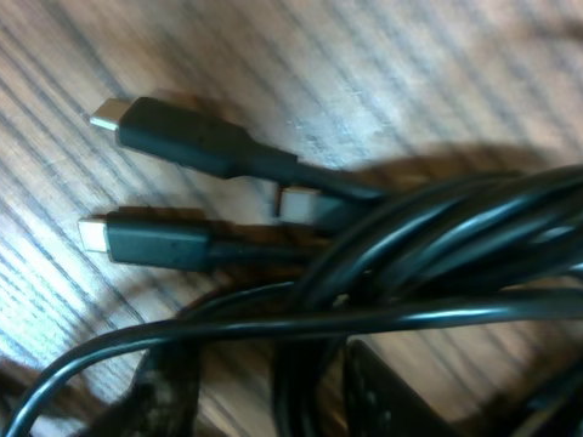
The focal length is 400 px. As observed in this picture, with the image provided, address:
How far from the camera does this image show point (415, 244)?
73 millimetres

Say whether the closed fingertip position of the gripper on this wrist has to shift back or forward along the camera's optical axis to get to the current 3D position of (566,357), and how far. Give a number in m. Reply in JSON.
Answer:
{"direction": "forward", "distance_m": 0.017}

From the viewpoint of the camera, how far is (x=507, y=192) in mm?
71

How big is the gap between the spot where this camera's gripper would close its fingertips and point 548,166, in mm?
83

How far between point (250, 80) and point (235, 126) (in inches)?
0.44

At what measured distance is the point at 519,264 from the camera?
0.239 ft

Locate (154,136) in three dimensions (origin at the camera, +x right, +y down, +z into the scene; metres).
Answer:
(-0.027, -0.016, 0.078)

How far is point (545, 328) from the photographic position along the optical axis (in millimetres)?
110

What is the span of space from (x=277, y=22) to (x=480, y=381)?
0.11m

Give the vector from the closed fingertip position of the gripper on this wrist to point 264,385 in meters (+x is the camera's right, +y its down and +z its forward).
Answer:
(-0.002, 0.009, 0.007)

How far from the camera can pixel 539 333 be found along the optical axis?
110mm

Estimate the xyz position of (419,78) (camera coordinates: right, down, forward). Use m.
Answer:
(0.029, -0.032, 0.090)

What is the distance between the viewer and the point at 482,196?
7.3 cm

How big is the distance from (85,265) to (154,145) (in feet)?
0.11

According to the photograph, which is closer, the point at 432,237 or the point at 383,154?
the point at 432,237

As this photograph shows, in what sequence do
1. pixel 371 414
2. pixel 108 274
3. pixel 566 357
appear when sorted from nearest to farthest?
1. pixel 371 414
2. pixel 108 274
3. pixel 566 357

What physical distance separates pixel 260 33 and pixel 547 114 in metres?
0.07

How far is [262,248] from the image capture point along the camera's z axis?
0.09 m

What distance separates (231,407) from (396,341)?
4.7 centimetres

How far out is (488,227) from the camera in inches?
2.85

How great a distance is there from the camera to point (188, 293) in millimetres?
93

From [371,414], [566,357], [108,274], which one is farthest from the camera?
[566,357]

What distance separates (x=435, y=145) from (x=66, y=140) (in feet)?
0.27

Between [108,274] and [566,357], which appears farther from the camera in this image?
[566,357]

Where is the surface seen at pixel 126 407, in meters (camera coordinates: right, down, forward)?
(-0.026, 0.029, 0.060)

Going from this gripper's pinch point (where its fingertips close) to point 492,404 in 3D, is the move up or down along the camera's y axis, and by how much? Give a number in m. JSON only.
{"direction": "down", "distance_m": 0.019}
